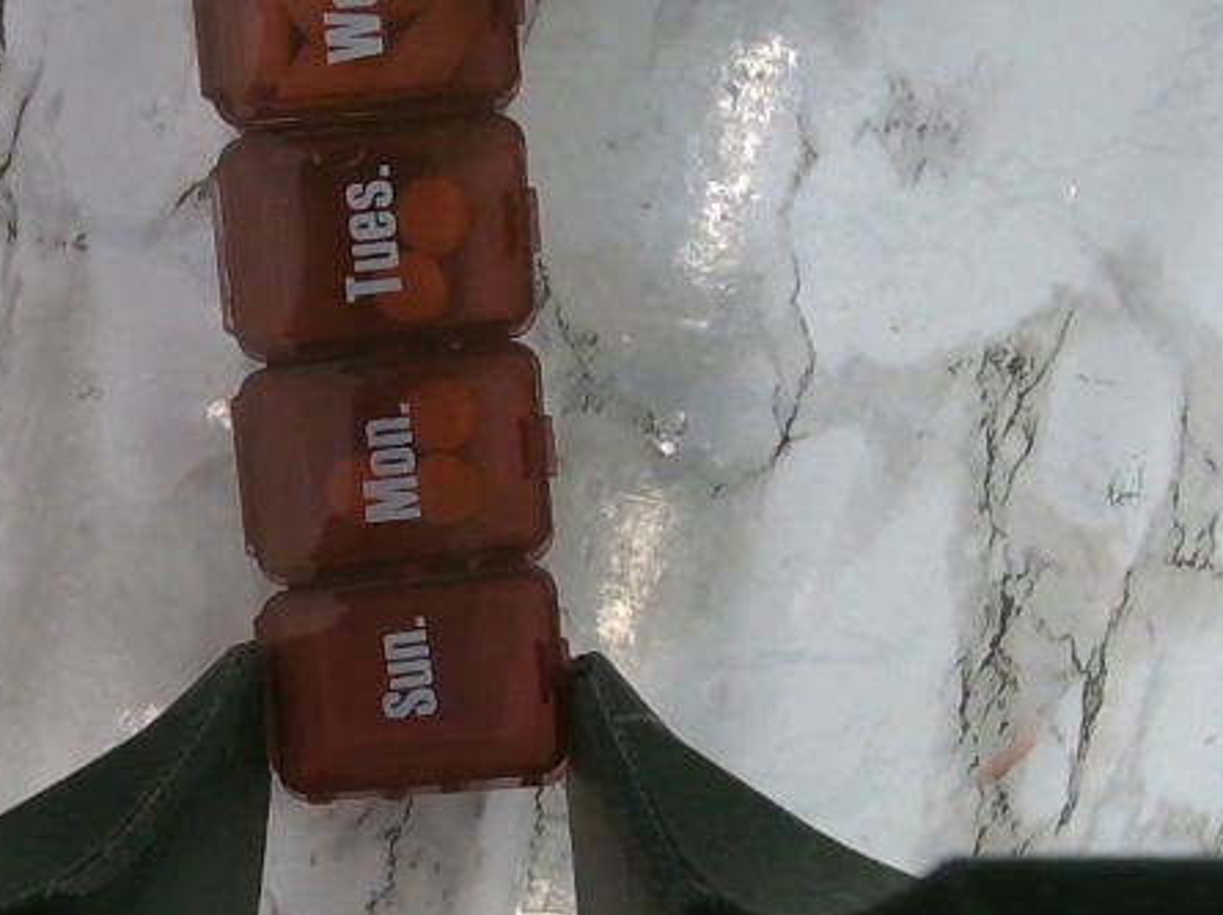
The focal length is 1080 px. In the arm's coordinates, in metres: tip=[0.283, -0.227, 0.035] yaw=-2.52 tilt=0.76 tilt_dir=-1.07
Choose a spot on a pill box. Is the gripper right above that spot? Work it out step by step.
Pill box: at (405, 685)
Where the gripper would land: (425, 676)
Error right in the picture ≈ -0.003 m
Error up in the picture ≈ 0.001 m
Picture right, in the arm's axes = (cos(yaw), sin(yaw)) = (cos(-2.52), sin(-2.52)) = (-0.813, -0.582)
Picture up, in the arm's axes = (-sin(yaw), cos(yaw)) = (0.582, -0.813)
Move = error right × picture right + error up × picture up = -0.003 × (-0.813, -0.582) + 0.001 × (0.582, -0.813) = (0.003, 0.001) m
Goal = tip + move = (0.283, -0.227) + (0.003, 0.001) = (0.286, -0.226) m
Length of the move = √(0.003² + 0.001²) = 0.003 m
Lined up (within 0.02 m)? 0.003 < 0.02, so yes
